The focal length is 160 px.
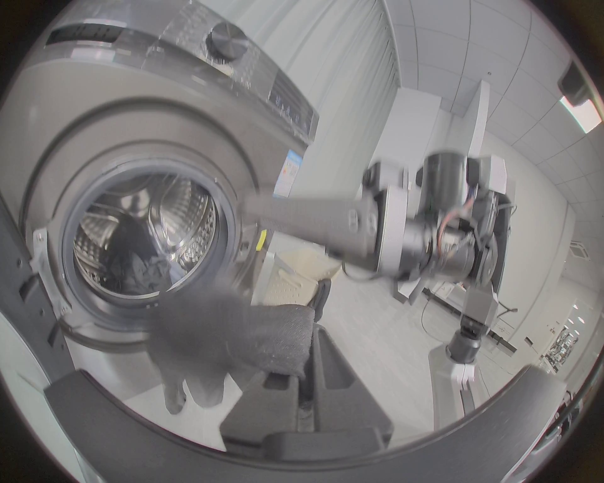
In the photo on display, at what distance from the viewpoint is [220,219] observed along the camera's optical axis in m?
0.311

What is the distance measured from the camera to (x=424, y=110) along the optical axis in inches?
66.21

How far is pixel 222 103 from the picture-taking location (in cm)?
17.3

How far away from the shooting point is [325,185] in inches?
61.30

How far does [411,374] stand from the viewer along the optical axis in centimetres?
68.9

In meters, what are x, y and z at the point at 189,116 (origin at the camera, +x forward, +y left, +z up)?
(0.155, 0.149, 0.163)

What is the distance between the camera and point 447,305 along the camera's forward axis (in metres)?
1.860

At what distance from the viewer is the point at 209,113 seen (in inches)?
6.66

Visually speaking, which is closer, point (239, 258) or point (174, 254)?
point (239, 258)

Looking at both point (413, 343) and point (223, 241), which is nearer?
point (223, 241)

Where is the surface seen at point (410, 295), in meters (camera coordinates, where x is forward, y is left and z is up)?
(1.581, -1.214, -0.623)

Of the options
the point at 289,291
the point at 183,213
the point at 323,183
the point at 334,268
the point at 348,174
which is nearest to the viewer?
the point at 183,213

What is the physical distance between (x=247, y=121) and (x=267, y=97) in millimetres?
54

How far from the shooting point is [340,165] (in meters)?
1.585

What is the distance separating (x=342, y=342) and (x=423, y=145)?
2.695m

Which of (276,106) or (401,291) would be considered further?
(401,291)

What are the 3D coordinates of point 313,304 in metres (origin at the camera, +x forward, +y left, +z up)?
(0.620, -0.044, -0.256)

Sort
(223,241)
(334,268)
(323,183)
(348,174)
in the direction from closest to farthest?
(223,241)
(334,268)
(323,183)
(348,174)

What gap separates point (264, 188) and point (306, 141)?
0.156 metres

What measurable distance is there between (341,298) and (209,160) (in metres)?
1.258

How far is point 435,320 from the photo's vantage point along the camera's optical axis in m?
1.469

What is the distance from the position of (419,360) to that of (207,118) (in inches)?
60.03

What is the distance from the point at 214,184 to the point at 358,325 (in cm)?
113.5
